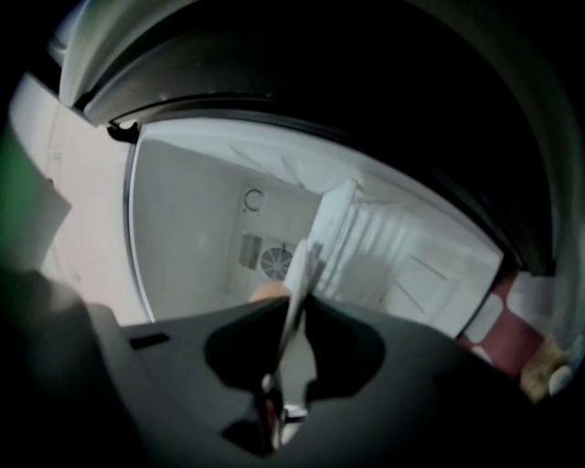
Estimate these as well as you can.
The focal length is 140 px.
Camera distance of pixel x=245, y=207?
a. 28.3 cm
b. 13.0 cm
a.
Taking depth into account, what's the distance between pixel x=166, y=224 and pixel x=190, y=276?
a. 39.4 cm
b. 20.6 cm
c. 10.8 cm
d. 75.1 cm
c.
How far away from the viewer does pixel x=200, y=196 sit?
a. 33.5 cm
b. 18.2 cm
b.
Could you check which is nearer to the camera, pixel x=188, y=245 or pixel x=166, y=224?
a. pixel x=188, y=245
b. pixel x=166, y=224
b.
